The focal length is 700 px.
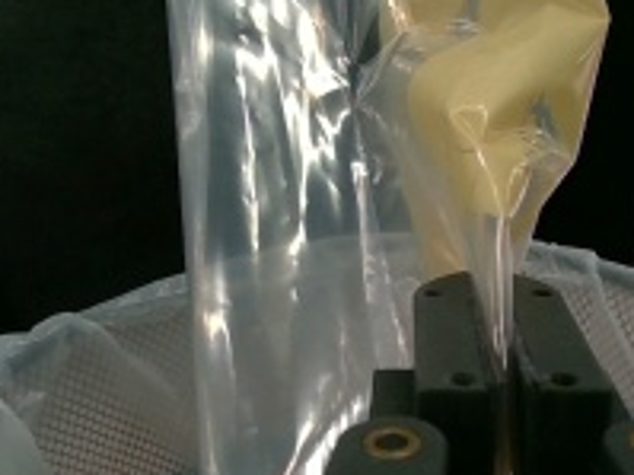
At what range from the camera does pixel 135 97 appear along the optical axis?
121.7 centimetres

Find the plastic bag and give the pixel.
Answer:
(450, 103)

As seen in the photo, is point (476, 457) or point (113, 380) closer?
point (476, 457)

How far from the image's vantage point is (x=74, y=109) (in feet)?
3.862

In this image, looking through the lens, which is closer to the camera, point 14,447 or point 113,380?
point 14,447

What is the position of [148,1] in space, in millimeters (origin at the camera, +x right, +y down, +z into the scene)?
(-258, -369, 1175)

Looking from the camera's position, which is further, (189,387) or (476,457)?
(189,387)

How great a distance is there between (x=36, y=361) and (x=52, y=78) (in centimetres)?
100.8

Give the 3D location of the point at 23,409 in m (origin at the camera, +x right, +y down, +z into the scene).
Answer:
(-0.089, 0.054, 0.225)

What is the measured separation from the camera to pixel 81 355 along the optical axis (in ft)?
0.788

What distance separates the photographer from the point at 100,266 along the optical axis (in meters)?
1.277

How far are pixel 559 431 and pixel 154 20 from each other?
3.957 feet

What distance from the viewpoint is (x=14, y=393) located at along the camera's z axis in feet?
0.734

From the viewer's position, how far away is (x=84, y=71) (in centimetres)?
116.6

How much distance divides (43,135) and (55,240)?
6.87 inches

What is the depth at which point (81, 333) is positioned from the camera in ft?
0.789

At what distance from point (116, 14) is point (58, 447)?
1.038 metres

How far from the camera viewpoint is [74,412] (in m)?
0.239
